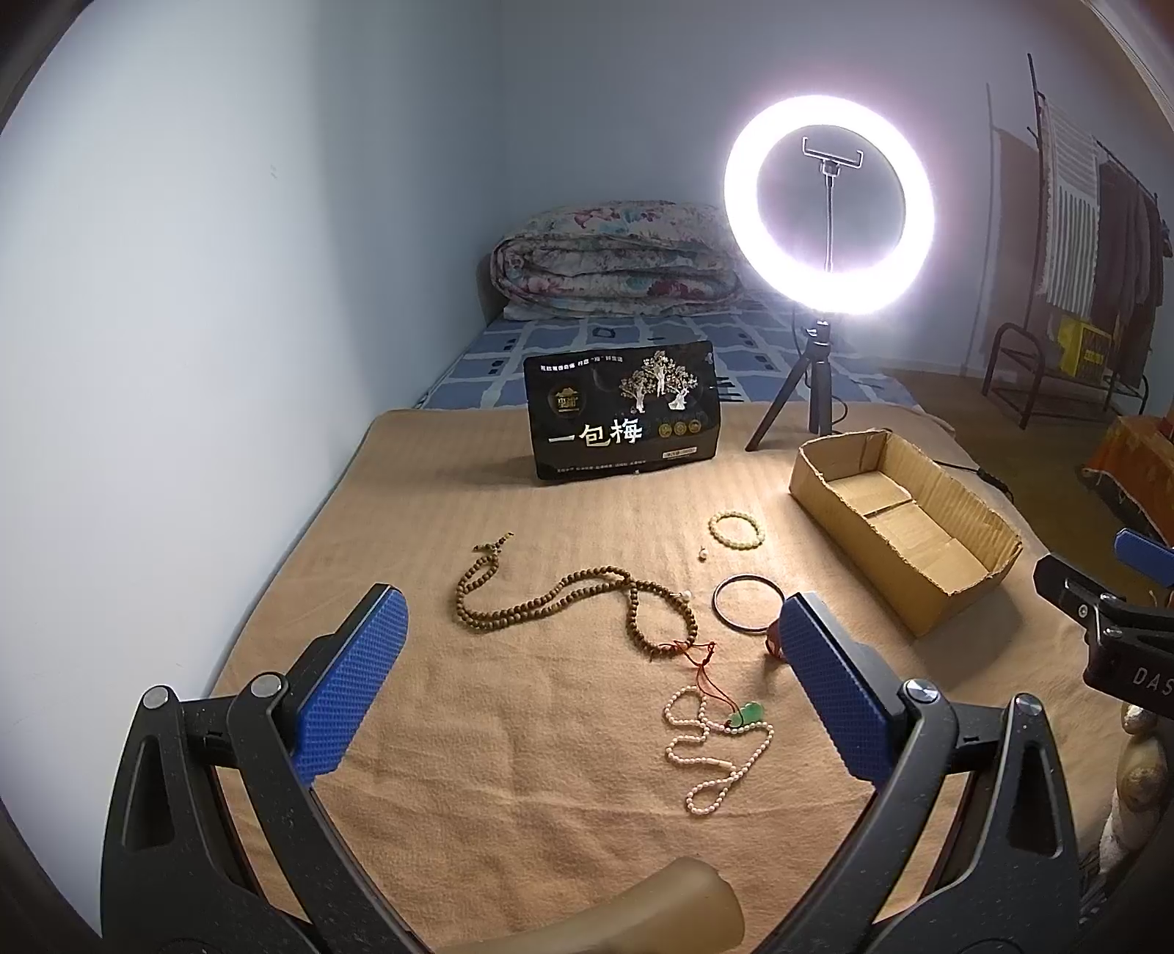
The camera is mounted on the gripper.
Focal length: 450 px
In terms of width, is the black snack bag located at (624, 411) smaller than 0.1 m? Return JSON.
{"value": false}

To be at the green pendant, must the black snack bag located at (624, 411) go farther from the camera or closer to it? Return JSON.
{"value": "closer"}

Regarding the picture, is the black snack bag located at (624, 411) down or up from the green pendant? Return JSON.
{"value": "up"}

